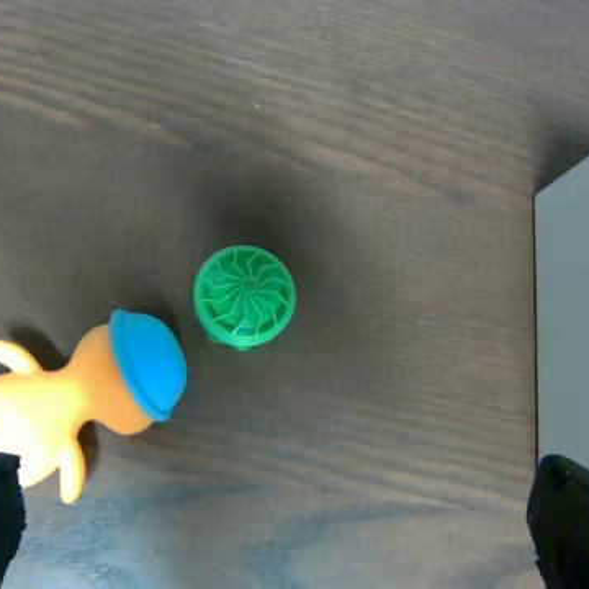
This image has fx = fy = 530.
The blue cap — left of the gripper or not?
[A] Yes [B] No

A

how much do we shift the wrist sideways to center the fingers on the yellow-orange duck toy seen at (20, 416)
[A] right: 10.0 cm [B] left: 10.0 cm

B

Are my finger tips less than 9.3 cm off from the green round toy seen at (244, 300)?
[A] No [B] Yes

A

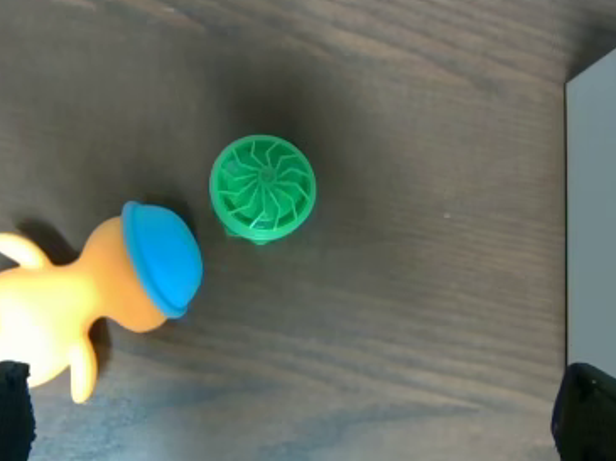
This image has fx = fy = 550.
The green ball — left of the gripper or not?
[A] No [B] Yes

B

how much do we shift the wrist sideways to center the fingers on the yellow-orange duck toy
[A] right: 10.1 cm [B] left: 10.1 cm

B

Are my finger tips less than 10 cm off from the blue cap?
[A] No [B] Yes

A

